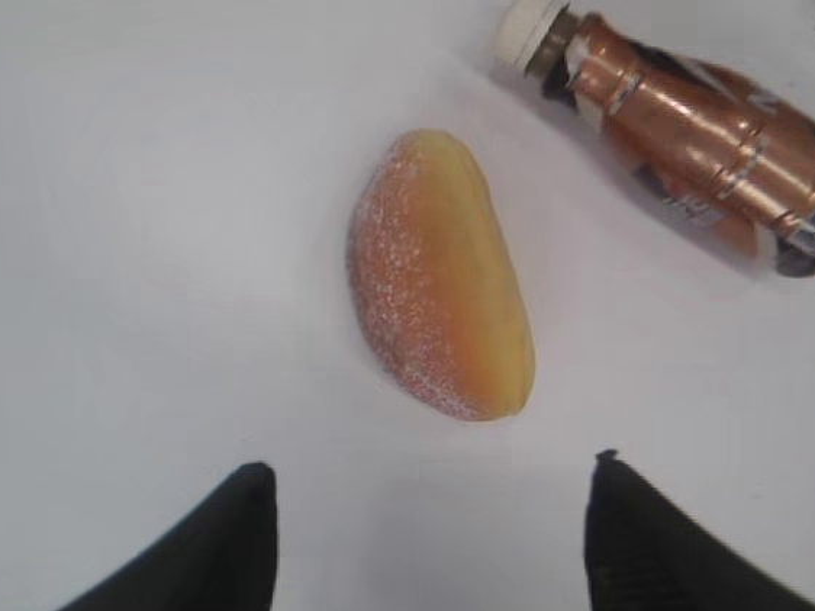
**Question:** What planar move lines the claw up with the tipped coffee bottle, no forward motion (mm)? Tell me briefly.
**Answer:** Roughly 107 mm to the right and 42 mm up.

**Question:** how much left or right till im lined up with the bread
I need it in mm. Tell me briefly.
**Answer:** Should be 5 mm to the right.

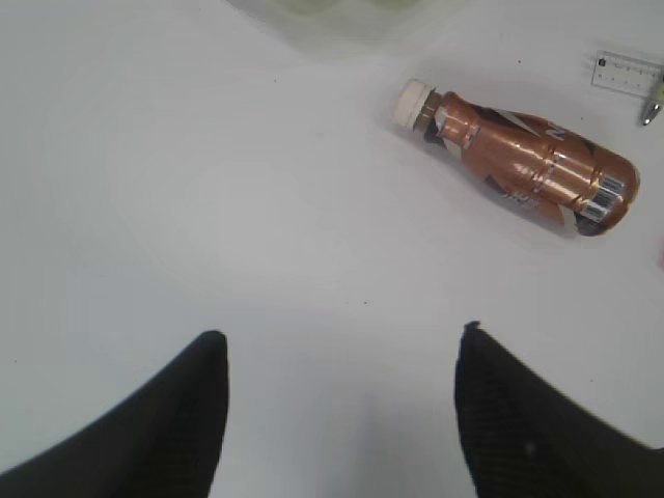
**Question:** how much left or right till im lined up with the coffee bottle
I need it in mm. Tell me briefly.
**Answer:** Should be 124 mm to the right.

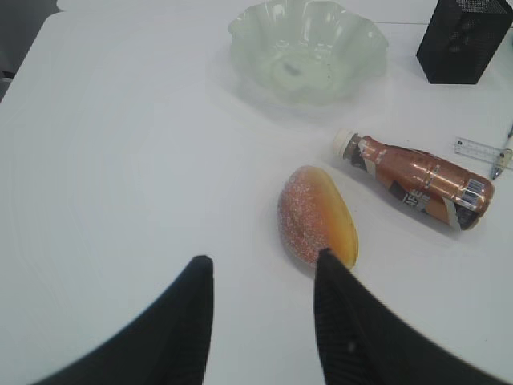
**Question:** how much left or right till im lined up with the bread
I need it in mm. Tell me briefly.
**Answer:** Should be 47 mm to the right.

